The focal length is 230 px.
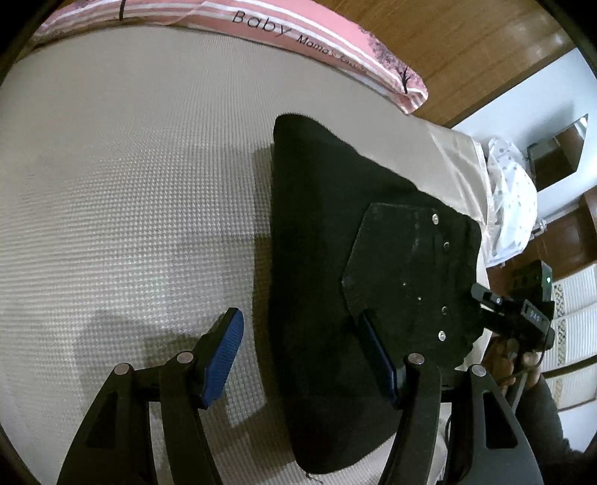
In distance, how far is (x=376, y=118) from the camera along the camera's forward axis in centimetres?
33.9

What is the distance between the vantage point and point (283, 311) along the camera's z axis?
122mm

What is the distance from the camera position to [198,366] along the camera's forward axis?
0.223 feet

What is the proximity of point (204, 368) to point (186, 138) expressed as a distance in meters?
0.17

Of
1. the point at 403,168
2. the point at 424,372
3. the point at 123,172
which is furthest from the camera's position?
the point at 403,168

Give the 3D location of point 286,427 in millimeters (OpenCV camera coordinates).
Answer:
(-9, 118, 120)

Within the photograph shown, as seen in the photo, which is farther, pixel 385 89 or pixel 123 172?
pixel 385 89

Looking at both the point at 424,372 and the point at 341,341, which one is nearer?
the point at 424,372

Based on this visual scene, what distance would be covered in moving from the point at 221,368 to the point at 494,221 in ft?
3.54

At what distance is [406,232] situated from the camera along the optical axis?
16.5 cm

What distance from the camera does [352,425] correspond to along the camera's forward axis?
0.11m

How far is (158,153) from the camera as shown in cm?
13.6

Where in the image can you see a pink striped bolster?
(298, 33)

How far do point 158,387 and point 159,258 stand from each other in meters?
0.08

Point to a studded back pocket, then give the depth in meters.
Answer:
(403,261), 0.160 meters

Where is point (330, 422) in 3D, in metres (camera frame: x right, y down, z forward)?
(0.018, 0.099, 0.105)

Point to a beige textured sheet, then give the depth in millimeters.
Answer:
(130,186), 120 millimeters

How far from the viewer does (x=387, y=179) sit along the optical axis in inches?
6.56

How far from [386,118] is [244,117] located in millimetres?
316

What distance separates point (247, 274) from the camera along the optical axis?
0.483 ft

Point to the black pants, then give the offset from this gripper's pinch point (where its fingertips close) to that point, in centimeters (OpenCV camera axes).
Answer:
(335,261), offset (2.1, -2.9, -0.1)

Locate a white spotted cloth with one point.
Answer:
(511, 208)
